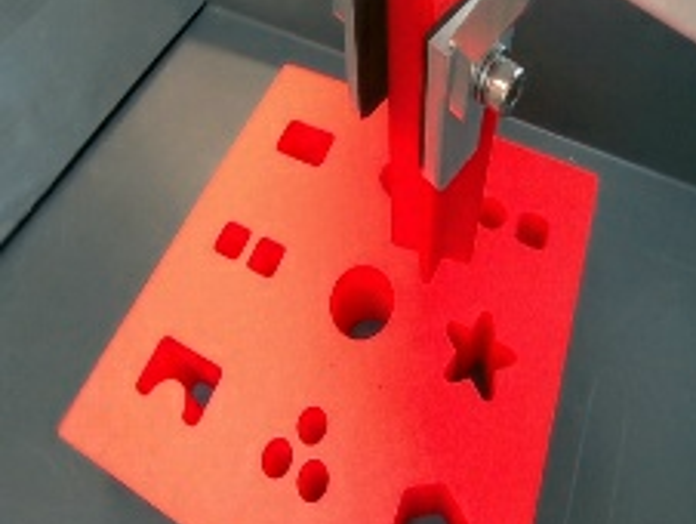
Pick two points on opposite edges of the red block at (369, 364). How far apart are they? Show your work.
True span ≈ 23.0 cm
Edge pixels: (145, 284), (548, 429)
Span in the image = √((548 - 145)² + (429 - 284)²) = 428 px
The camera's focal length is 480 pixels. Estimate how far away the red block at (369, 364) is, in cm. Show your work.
Distance = focal length · true span / span in the image = 480 · 23.0 / 428 = 25.8 cm
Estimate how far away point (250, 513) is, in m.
0.222
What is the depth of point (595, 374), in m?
0.294
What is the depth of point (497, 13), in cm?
10.9
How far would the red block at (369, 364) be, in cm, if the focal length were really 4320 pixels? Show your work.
Distance = focal length · true span / span in the image = 4320 · 23.0 / 428 = 232.1 cm
